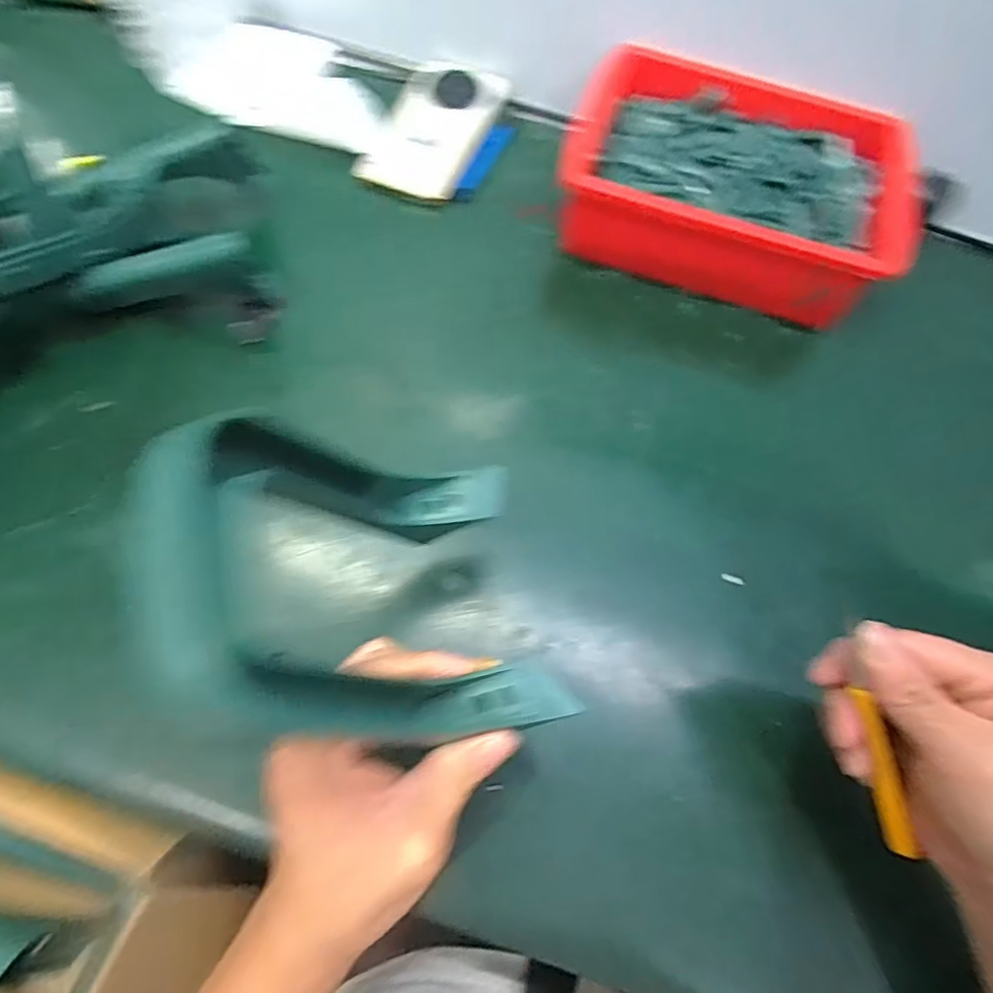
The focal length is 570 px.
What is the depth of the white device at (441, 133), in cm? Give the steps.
Edge pixels: (482, 70), (404, 196)
Real span ≈ 13.1 cm
Apparent span = √((482 − 404)² + (196 − 70)²) = 148 px
Depth = focal length × real span ÷ apparent span = 570 × 13.1 ÷ 148 = 50.5 cm
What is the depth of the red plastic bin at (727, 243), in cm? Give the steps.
Edge pixels: (562, 142), (919, 243)
Real span ≈ 30.4 cm
Apparent span = √((919 − 562)² + (243 − 142)²) = 371 px
Depth = focal length × real span ÷ apparent span = 570 × 30.4 ÷ 371 = 46.7 cm
